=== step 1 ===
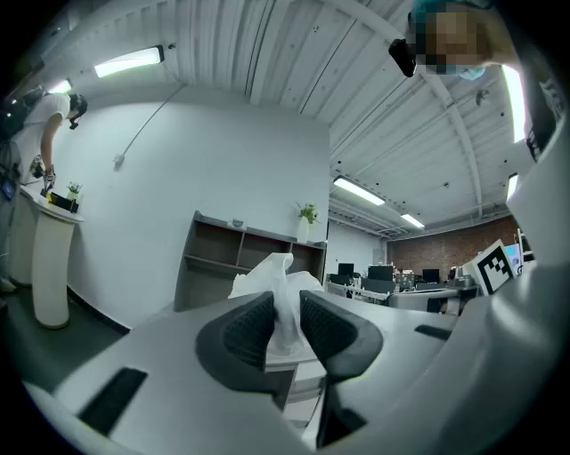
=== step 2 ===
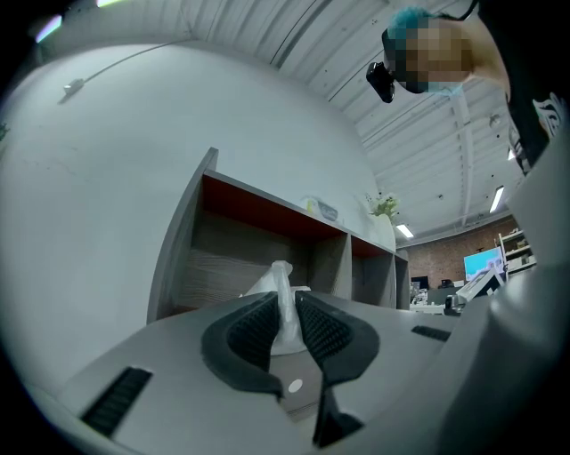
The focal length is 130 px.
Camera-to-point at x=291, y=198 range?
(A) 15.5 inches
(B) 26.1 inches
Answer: (A)
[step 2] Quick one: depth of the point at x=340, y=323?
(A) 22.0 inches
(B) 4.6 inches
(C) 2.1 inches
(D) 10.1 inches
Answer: (C)
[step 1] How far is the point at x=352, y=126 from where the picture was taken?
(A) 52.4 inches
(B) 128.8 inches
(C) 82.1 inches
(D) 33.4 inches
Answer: (A)
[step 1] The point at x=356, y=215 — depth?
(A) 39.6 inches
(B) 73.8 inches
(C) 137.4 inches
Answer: (C)
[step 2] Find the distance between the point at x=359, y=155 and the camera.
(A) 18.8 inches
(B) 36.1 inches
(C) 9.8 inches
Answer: (B)
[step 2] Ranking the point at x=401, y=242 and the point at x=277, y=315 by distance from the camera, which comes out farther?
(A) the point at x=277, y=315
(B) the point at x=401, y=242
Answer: (B)
